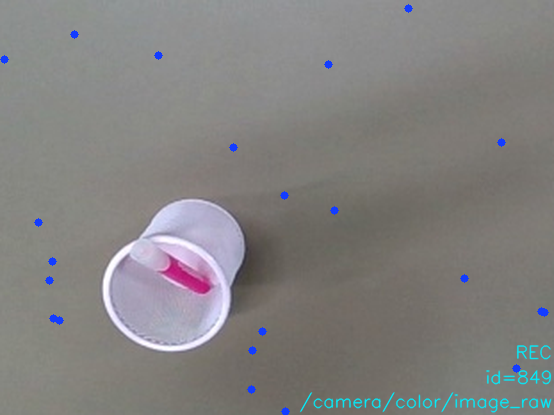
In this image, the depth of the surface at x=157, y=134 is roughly 0.569 metres.
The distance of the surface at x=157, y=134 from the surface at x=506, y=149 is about 0.282 metres.
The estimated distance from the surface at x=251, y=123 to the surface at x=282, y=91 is 0.036 metres.
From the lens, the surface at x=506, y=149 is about 0.542 metres away.
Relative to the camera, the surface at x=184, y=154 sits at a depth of 0.572 metres.
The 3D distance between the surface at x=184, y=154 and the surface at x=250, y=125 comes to 0.059 metres.
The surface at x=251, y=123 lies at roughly 0.558 metres from the camera.
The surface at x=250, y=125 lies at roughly 0.559 metres from the camera.
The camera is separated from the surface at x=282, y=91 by 0.546 metres.
